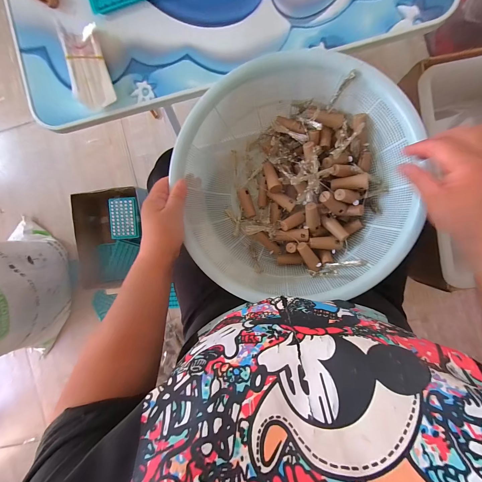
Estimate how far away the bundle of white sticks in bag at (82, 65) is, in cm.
32.5
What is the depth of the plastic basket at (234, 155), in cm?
36.9
